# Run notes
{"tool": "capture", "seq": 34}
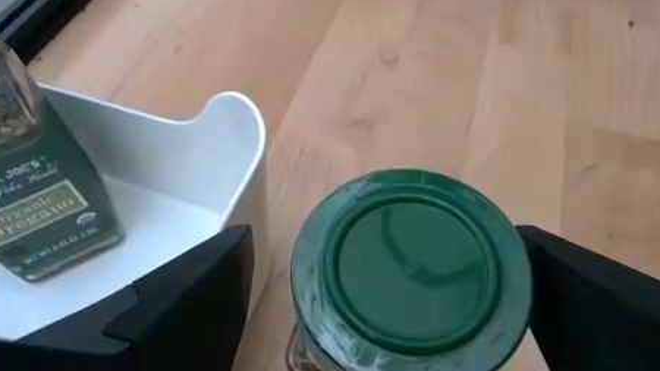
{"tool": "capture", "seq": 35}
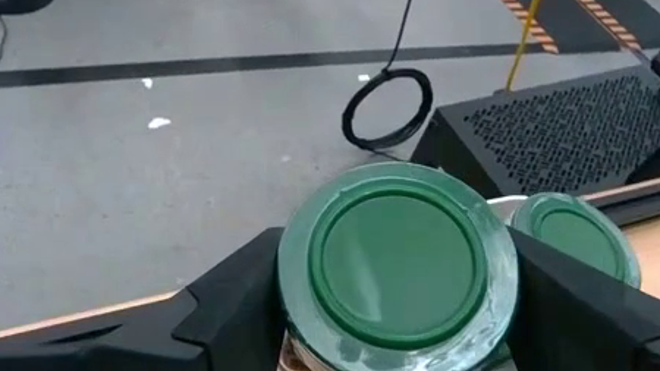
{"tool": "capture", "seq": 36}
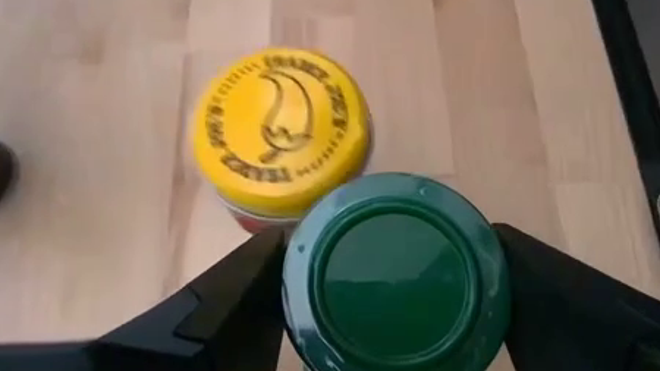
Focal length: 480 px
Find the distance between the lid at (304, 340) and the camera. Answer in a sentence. The estimated depth of the lid at (304, 340) from the camera is 8.9 cm.
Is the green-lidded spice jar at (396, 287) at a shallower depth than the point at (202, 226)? Yep
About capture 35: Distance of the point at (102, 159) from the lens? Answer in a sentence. The camera sees the point at (102, 159) at a depth of 124.7 cm.
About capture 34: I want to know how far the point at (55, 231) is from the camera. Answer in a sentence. The camera sees the point at (55, 231) at a depth of 17.5 cm.
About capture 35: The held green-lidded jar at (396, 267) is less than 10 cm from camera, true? Yep
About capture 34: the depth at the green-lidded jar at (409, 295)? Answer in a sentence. The green-lidded jar at (409, 295) sits 8.2 cm from the camera.
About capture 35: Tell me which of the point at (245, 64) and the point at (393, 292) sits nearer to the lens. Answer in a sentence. Measured from the camera, the closer of the point at (245, 64) and the point at (393, 292) is the point at (393, 292).
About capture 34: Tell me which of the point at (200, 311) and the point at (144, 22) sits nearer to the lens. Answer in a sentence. Of the point at (200, 311) and the point at (144, 22), nearest the camera position is the point at (200, 311).
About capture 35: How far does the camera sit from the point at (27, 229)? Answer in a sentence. From where the picture was taken, the point at (27, 229) is about 109.2 cm away.
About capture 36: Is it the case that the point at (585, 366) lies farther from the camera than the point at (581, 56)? Nope
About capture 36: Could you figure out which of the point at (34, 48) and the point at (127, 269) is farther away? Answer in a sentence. Looking at the point at (34, 48) and the point at (127, 269), the one further back is the point at (34, 48).
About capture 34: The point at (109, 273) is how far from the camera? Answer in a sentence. The camera is separated from the point at (109, 273) by 19.9 cm.
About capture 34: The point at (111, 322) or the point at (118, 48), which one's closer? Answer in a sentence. For the point at (118, 48) versus the point at (111, 322), closer to the camera is the point at (111, 322).
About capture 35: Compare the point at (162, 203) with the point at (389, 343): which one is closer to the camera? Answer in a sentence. In the comparison between the point at (162, 203) and the point at (389, 343), the closer to the camera is the point at (389, 343).
